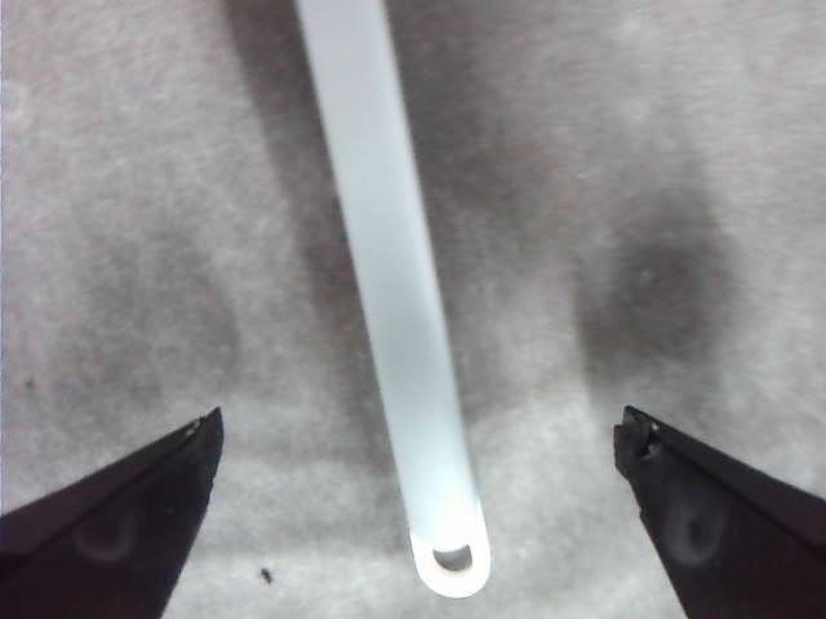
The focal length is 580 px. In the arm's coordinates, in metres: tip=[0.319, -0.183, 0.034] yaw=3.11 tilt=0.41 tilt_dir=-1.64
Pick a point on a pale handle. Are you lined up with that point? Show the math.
Pale handle: at (394, 297)
Spot straight below the gripper: (421, 420)
Offset right in the image ≈ -0.007 m
Offset up in the image ≈ 0.031 m
Image right, in the arm's axes = (cos(yaw), sin(yaw)) = (cos(3.11), sin(3.11)) = (-1.000, 0.032)
Image up, in the arm's axes = (-sin(yaw), cos(yaw)) = (-0.032, -1.000)
Move = offset right × image right + offset up × image up = -0.007 × (-1.000, 0.032) + 0.031 × (-0.032, -1.000) = (0.006, -0.031) m
New position = tip + move = (0.319, -0.183) + (0.006, -0.031) = (0.325, -0.214) m
Length of the move = √(0.006² + (-0.031)²) = 0.032 m
Lined up (within 0.02 m)? 0.032 ≥ 0.02, so no
